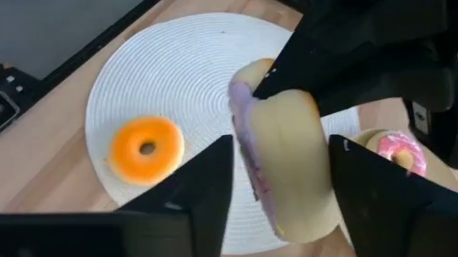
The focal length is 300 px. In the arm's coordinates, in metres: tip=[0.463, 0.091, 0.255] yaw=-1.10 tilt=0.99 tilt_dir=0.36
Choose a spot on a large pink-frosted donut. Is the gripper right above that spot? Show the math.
Large pink-frosted donut: pixel (280, 157)
Going straight down, the gripper lands at: (287, 151)
Error right in the image ≈ -0.005 m
Error up in the image ≈ -0.004 m
Image right, in the arm's axes = (cos(yaw), sin(yaw)) = (cos(-1.10), sin(-1.10)) = (0.454, -0.891)
Image up, in the arm's axes = (-sin(yaw), cos(yaw)) = (0.891, 0.454)
Move = error right × image right + error up × image up = -0.005 × (0.454, -0.891) + (-0.004) × (0.891, 0.454) = (-0.006, 0.003) m
New position = tip + move = (0.463, 0.091) + (-0.006, 0.003) = (0.457, 0.094) m
Length of the move = √((-0.006)² + 0.003²) = 0.007 m
Lined up (within 0.02 m)? 0.007 < 0.02, so yes
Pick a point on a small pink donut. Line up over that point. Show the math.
Small pink donut: pixel (396, 150)
Going straight down, the gripper lands at: (287, 151)
Error right in the image ≈ 0.212 m
Error up in the image ≈ 0.129 m
Image right, in the arm's axes = (cos(yaw), sin(yaw)) = (cos(-1.10), sin(-1.10)) = (0.454, -0.891)
Image up, in the arm's axes = (-sin(yaw), cos(yaw)) = (0.891, 0.454)
Move = error right × image right + error up × image up = 0.212 × (0.454, -0.891) + 0.129 × (0.891, 0.454) = (0.211, -0.130) m
New position = tip + move = (0.463, 0.091) + (0.211, -0.130) = (0.674, -0.039) m
Length of the move = √(0.211² + (-0.130)²) = 0.248 m
Lined up before moving (within 0.02 m)? 0.248 ≥ 0.02, so no
